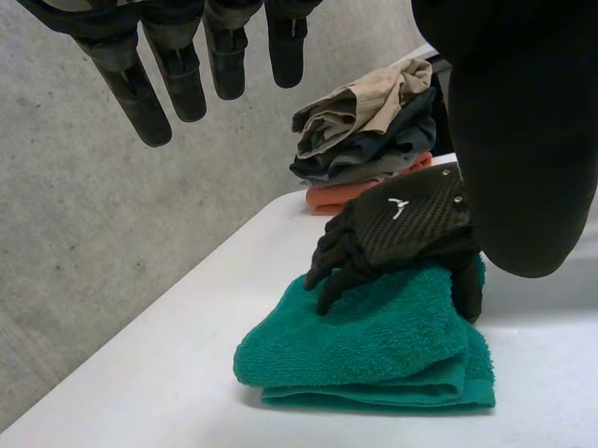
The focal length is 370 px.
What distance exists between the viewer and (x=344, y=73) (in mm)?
1431

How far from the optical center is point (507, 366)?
0.904 ft

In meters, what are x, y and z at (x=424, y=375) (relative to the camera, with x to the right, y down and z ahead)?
(0.089, 0.107, 0.261)

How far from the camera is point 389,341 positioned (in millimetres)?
267

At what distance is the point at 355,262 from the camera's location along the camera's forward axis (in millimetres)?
300

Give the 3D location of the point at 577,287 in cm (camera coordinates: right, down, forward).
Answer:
(24.2, 5.3, 31.6)

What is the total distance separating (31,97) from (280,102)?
655 mm

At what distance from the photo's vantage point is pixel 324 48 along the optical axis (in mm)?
1335

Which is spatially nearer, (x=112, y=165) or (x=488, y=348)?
(x=488, y=348)

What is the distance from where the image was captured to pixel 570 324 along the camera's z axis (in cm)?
28.6

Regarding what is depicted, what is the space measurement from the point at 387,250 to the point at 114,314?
0.56 m

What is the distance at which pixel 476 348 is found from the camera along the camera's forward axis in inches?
10.75

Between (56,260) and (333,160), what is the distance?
48.3 cm

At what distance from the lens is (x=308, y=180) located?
699 mm

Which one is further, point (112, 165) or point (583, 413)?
point (112, 165)

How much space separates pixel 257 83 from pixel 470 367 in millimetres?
941

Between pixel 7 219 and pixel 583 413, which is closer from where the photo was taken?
pixel 583 413

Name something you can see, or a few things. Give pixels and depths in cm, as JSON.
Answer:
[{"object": "towel", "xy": [374, 350], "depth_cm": 27.2}]
